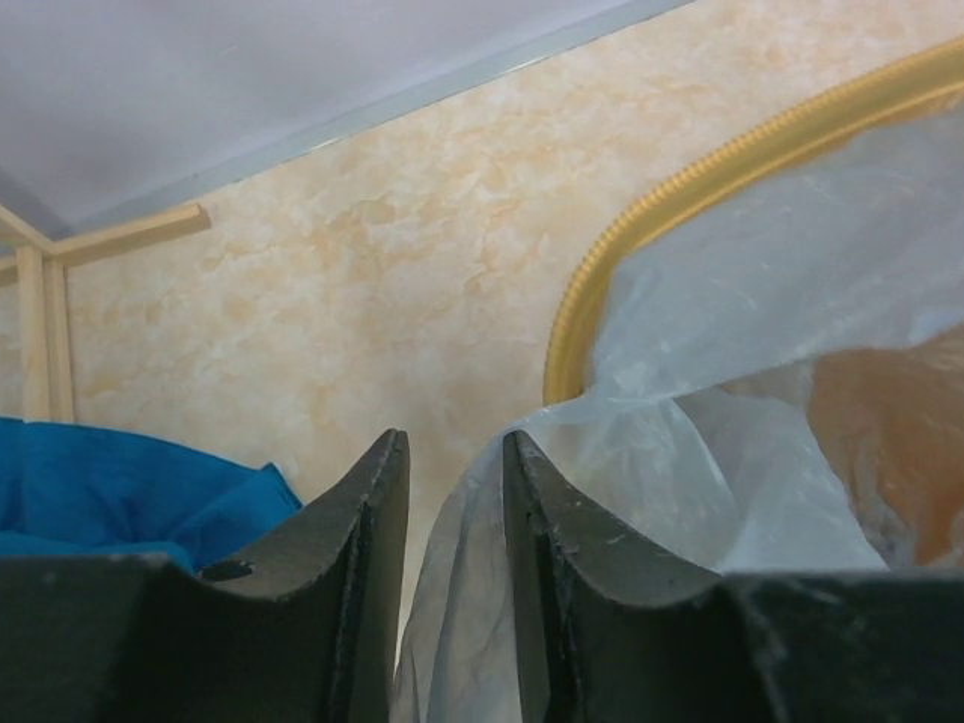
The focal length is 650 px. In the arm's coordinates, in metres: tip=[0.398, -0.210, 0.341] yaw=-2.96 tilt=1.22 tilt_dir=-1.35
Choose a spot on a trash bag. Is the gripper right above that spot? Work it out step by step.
Trash bag: pixel (827, 323)
Spot straight below the gripper: (500, 548)
Error right in the image: about 0.097 m
Error up in the image: about 0.036 m
Image right, in the arm's axes = (cos(yaw), sin(yaw)) = (cos(-2.96), sin(-2.96)) = (-0.984, -0.181)
Image up, in the arm's axes = (-sin(yaw), cos(yaw)) = (0.181, -0.984)
Move = error right * image right + error up * image up = 0.097 * (-0.984, -0.181) + 0.036 * (0.181, -0.984) = (-0.089, -0.053) m
Target = tip + move = (0.398, -0.210) + (-0.089, -0.053) = (0.309, -0.263) m
Distance to move = sqrt((-0.089)^2 + (-0.053)^2) = 0.104 m
Lined up (within 0.02 m)? 0.104 >= 0.02, so no
